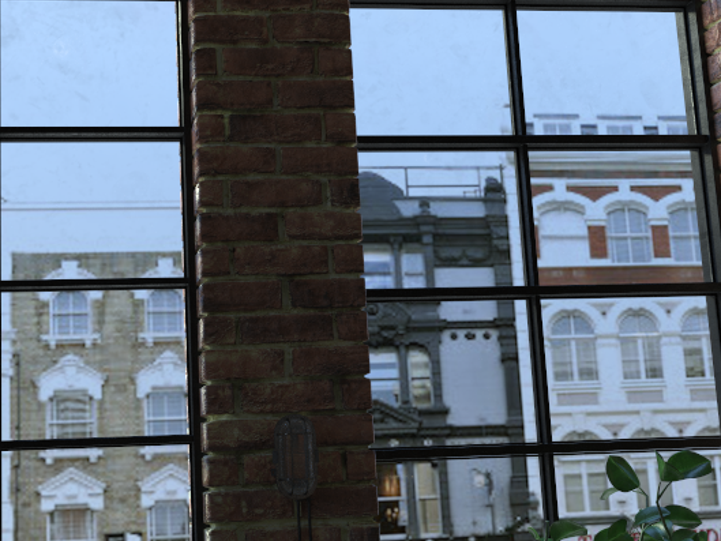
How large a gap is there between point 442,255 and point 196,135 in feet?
2.16

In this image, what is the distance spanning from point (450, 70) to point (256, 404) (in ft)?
3.16

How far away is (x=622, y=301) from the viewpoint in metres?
2.77

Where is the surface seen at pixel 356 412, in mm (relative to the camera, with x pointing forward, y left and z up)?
(2298, 9, -269)

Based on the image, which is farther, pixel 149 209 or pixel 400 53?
pixel 400 53

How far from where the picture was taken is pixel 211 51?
7.67 feet

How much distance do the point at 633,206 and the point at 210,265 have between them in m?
1.06

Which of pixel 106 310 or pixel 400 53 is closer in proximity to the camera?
pixel 106 310

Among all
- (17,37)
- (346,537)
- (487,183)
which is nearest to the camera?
(346,537)

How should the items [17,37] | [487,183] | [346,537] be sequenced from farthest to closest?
[487,183], [17,37], [346,537]

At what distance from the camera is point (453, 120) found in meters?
2.75

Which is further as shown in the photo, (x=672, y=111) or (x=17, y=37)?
(x=672, y=111)

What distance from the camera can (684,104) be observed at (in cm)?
289

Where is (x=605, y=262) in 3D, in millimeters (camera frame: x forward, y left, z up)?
(2775, -545, 19)

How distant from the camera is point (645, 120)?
286 cm

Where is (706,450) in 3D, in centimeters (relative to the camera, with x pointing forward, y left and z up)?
(275, -76, -40)

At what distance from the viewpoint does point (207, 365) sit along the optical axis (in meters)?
2.24

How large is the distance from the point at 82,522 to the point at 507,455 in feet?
3.05

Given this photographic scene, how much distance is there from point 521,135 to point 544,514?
2.73 feet

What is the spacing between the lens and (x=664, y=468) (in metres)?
2.30

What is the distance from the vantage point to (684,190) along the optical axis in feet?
9.35

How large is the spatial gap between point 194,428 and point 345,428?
0.29 meters

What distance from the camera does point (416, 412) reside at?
2.61 m
